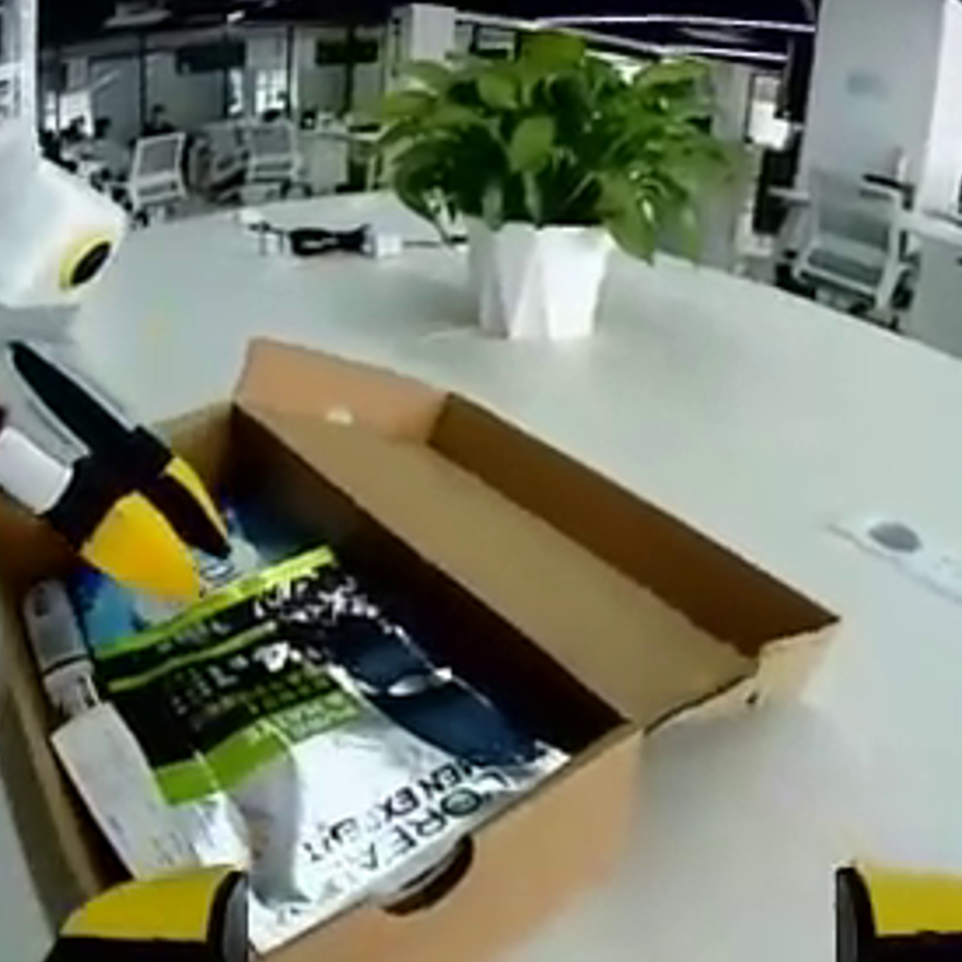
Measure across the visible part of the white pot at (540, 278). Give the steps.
True span ≈ 13.3 cm
Opposite edges: (474, 278), (600, 286)
Apparent span = √((600 - 474)² + (286 - 278)²) = 126 px
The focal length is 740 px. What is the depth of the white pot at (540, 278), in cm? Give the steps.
Distance from the camera = focal length · true span / apparent span = 740 · 13.3 / 126 = 78.1 cm
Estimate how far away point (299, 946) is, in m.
0.14
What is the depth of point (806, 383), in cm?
72.2
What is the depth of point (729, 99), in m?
5.42
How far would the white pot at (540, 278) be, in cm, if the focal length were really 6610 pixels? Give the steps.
Distance from the camera = focal length · true span / apparent span = 6610 · 13.3 / 126 = 697.7 cm
